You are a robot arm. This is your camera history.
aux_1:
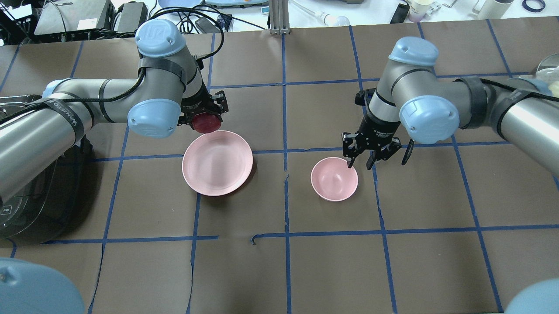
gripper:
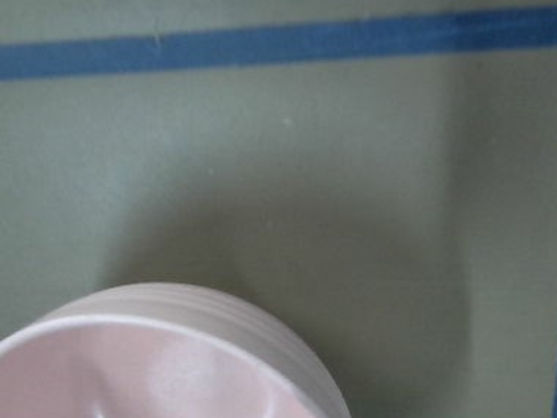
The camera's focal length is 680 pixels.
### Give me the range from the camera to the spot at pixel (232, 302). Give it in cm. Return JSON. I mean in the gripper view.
{"value_cm": 18}

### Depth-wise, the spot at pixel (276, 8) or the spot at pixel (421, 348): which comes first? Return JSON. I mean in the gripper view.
{"value": "spot at pixel (276, 8)"}

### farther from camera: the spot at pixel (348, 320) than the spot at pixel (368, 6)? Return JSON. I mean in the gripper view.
{"value": true}

